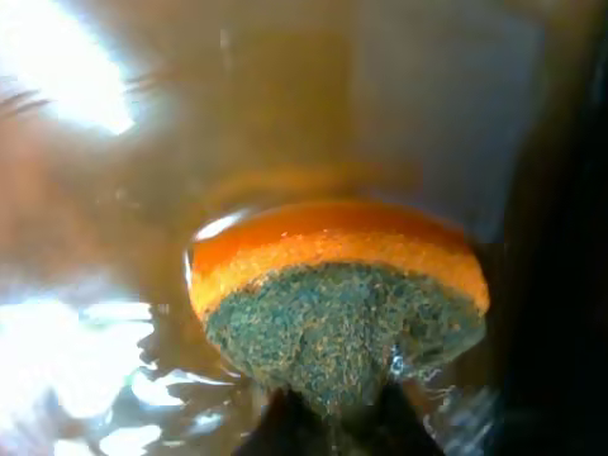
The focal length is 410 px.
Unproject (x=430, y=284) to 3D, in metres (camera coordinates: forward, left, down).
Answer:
(0.074, -0.023, 0.010)

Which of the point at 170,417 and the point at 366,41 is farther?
the point at 170,417

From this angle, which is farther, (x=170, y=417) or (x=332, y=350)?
(x=170, y=417)

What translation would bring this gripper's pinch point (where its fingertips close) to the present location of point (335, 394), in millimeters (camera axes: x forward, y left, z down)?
(-23, 3, -5)

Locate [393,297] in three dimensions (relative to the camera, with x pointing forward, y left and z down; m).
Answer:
(0.073, -0.016, 0.012)

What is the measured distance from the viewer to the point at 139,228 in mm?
82

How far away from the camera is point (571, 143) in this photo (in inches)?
3.32

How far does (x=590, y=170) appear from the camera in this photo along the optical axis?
7.8 cm

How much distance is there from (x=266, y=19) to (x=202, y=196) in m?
0.04

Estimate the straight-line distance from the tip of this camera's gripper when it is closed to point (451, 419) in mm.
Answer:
38

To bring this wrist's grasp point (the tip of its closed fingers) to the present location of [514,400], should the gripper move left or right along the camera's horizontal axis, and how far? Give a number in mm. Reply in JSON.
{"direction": "right", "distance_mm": 44}

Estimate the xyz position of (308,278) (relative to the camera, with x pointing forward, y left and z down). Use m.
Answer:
(0.073, -0.001, 0.009)

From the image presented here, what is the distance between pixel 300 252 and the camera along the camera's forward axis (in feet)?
0.24

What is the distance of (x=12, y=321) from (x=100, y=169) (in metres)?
0.04

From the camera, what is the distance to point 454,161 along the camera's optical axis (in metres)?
0.09

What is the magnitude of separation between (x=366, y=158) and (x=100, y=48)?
2.01 inches

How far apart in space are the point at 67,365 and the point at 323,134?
72mm

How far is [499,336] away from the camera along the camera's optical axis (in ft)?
0.32

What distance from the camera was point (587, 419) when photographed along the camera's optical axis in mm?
74

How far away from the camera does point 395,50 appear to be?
7.9 cm

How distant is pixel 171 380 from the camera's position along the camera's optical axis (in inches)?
3.72

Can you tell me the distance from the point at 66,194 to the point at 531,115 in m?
0.10

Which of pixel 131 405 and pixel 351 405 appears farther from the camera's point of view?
pixel 131 405
